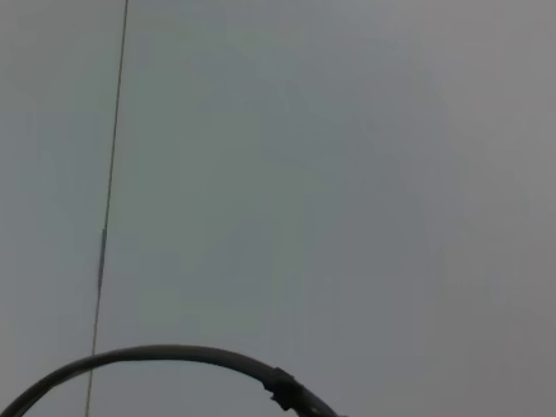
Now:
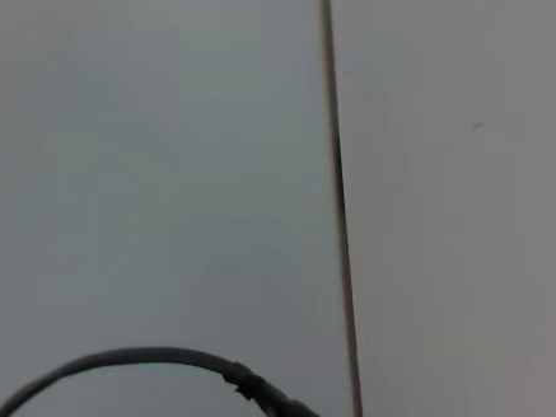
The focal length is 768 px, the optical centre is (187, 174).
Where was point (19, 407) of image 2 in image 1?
out of view
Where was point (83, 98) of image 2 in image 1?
[375, 190]
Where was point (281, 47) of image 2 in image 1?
out of view
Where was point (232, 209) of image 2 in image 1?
[551, 381]
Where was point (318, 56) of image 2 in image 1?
out of view
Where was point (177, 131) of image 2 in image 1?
[492, 260]
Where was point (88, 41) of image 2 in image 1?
[395, 124]
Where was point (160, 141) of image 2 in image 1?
[466, 267]
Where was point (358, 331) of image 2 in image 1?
out of view
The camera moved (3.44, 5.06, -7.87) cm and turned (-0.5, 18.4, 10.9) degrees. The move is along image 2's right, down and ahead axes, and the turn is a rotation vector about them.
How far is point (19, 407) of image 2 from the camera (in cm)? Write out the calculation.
In image 1: out of view, so can't triangulate
Depth by eye ~ 56.5 cm
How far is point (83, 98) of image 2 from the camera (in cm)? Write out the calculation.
In image 1: (375, 190)
Lens distortion: small
With the camera's turn undone = (375, 190) rotated by (0.5, -18.4, -10.9) degrees = (125, 171)
Shift in y = 171 - 98 = 73 px
Pixels from centre = 171 - 174 = -3 px
Depth = (focal length * move down - pixels from centre * move ahead) / shift = (768 * 5.06 - (-3) * (-7.87)) / 73 = (3886.08 - 23.61) / 73 = 3862.47 / 73 = 52.9 cm
